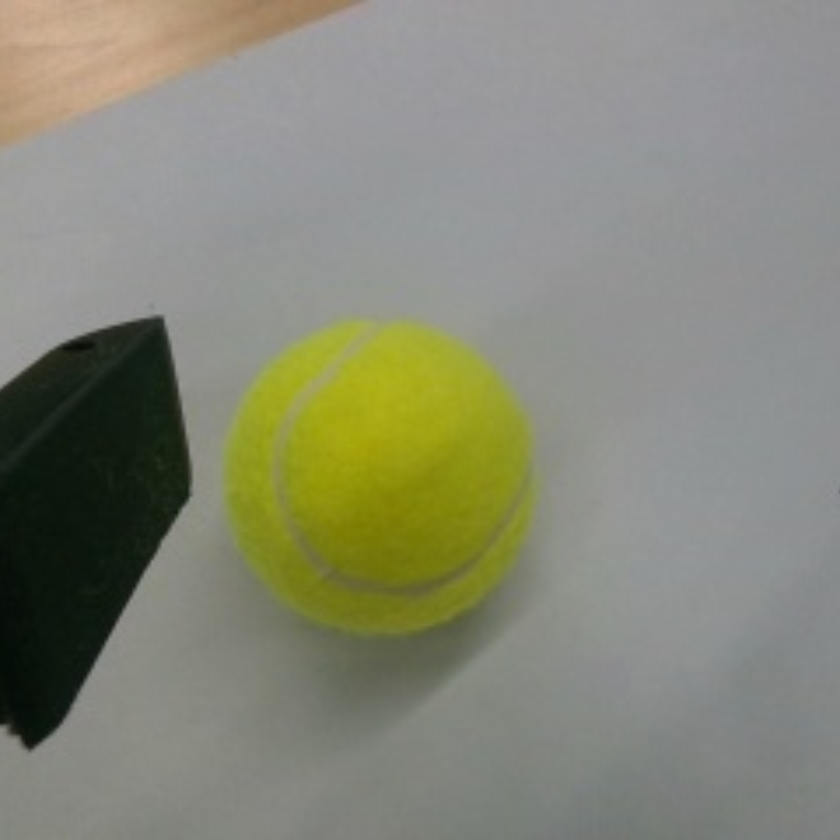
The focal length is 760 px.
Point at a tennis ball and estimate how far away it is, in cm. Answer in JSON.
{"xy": [379, 435], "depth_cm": 13.6}
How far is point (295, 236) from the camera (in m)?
0.227
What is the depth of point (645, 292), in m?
0.234
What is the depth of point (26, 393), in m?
0.076
